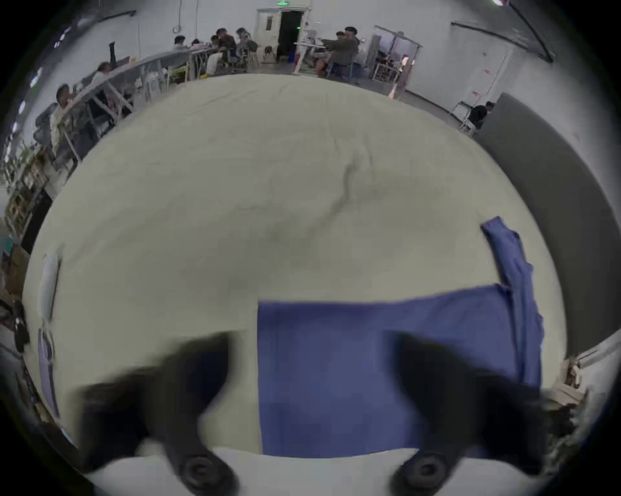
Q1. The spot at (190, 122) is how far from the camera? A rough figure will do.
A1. Looks like 30 centimetres.

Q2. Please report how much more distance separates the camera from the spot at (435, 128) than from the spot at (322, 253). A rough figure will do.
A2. I'd say 38 centimetres.

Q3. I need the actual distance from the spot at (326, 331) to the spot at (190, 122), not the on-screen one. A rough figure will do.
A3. It comes to 50 centimetres.

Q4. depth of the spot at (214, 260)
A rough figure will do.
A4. Depth: 17 centimetres.

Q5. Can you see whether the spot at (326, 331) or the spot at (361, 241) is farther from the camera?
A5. It would be the spot at (361, 241).

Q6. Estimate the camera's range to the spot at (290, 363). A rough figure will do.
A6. 13 centimetres.

